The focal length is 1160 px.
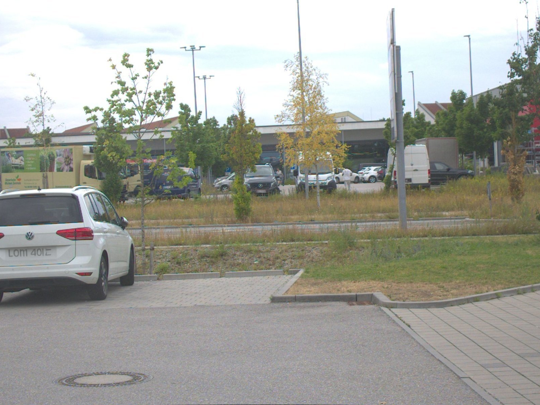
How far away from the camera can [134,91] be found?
24.2 meters

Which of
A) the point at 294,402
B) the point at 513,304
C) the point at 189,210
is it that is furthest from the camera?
the point at 189,210

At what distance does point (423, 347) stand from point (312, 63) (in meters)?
43.3

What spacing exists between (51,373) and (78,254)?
639cm

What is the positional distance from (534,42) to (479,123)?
53213 millimetres

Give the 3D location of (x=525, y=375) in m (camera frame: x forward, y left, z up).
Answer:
(9.12, -2.01, -1.35)

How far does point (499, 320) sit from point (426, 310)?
50.8 inches

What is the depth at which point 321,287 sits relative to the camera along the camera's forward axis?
1657 centimetres

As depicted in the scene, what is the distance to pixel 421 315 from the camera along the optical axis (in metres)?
13.1

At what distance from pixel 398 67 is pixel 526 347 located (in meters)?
23.7

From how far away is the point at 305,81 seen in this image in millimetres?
53687

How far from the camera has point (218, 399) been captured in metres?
8.26

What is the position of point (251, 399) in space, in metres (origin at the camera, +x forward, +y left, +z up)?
(8.25, 0.13, -1.40)

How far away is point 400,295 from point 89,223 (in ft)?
14.5

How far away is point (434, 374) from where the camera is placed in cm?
919

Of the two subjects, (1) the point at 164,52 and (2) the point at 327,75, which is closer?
(1) the point at 164,52

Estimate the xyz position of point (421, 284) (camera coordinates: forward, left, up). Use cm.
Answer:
(1606, -210, -113)

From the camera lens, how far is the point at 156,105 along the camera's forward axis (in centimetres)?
2461

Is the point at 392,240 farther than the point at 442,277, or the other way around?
the point at 392,240

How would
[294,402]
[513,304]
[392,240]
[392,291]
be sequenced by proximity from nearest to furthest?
[294,402] < [513,304] < [392,291] < [392,240]

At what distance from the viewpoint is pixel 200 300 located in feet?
52.1

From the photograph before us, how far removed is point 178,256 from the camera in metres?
28.1

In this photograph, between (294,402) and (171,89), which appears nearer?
(294,402)
